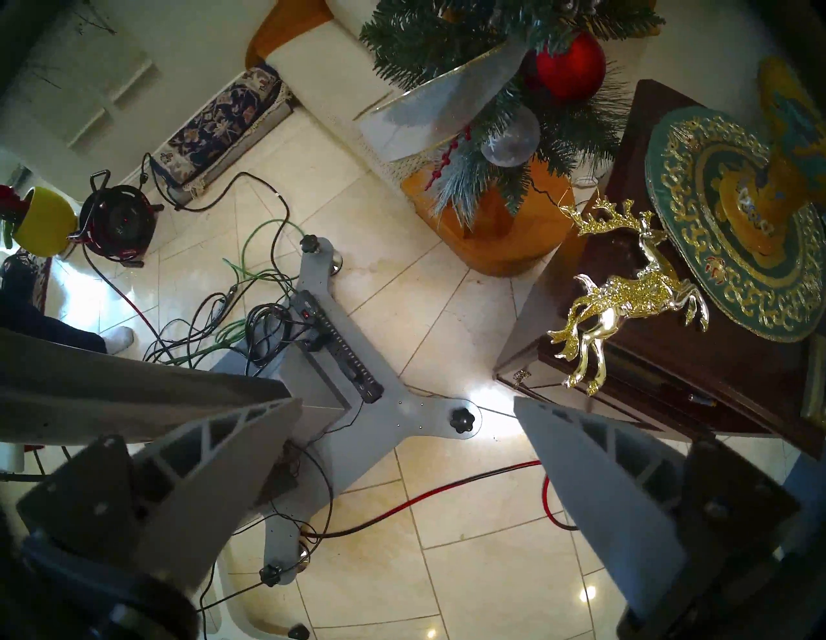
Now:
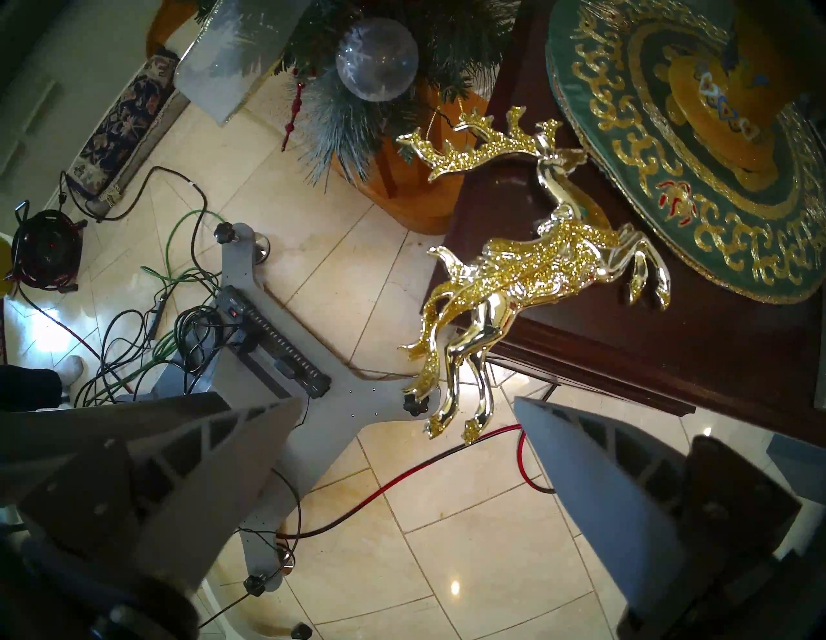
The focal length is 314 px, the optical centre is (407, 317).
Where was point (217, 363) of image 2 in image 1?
[284, 356]
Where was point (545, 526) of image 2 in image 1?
[559, 561]
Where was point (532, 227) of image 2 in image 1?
[632, 273]
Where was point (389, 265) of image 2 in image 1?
[447, 296]
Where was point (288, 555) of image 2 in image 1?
[305, 553]
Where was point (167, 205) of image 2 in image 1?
[250, 208]
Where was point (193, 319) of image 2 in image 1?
[265, 314]
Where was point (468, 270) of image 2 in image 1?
[600, 290]
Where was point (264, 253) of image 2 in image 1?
[336, 268]
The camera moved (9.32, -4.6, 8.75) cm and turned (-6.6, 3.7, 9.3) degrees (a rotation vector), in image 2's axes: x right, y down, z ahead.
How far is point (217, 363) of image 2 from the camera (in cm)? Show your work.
Same point in image 1: (284, 356)
Lens distortion: too large to triangulate
Estimated depth ≈ 71.5 cm
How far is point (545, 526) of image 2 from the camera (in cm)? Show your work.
Same point in image 1: (559, 561)
Lens distortion: too large to triangulate
Estimated depth ≈ 74.3 cm
